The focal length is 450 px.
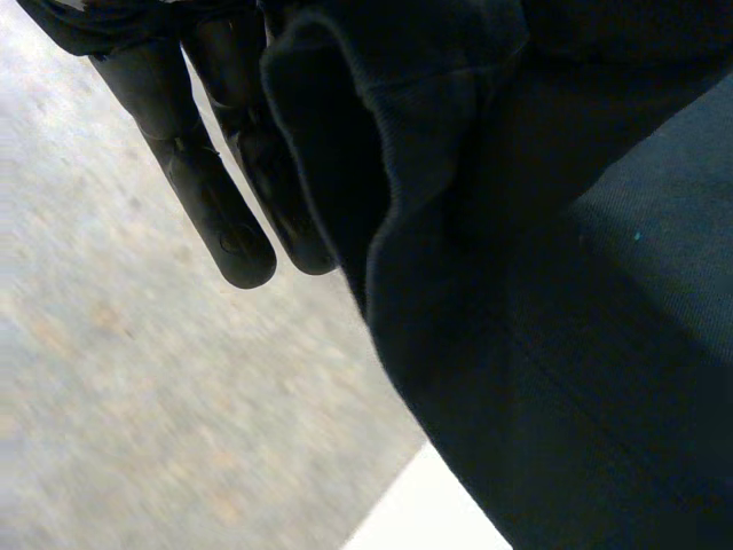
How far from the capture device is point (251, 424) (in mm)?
554

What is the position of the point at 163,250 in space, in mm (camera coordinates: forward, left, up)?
(550, 251, 35)

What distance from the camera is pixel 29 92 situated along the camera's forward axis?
53.0cm

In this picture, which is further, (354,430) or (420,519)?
(354,430)

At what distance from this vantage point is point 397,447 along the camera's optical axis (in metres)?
0.602

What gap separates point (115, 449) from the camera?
511 millimetres

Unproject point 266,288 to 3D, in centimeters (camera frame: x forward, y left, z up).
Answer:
(57.9, 13.0, -1.2)

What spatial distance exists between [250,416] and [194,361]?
0.316ft

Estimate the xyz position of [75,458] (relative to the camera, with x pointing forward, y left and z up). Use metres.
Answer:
(0.499, 0.328, -0.202)

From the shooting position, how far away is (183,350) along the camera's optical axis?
0.543 m

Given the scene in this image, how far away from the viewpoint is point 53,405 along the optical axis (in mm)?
500

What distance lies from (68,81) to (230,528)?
576 mm

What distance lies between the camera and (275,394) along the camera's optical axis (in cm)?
56.7

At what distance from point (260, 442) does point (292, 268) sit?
0.729ft

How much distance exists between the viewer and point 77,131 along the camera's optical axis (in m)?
0.540

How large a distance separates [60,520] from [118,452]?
0.286ft

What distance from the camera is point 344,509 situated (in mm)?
573

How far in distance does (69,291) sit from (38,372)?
0.313 feet

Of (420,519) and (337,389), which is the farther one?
(337,389)

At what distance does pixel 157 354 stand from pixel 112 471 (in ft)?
0.452
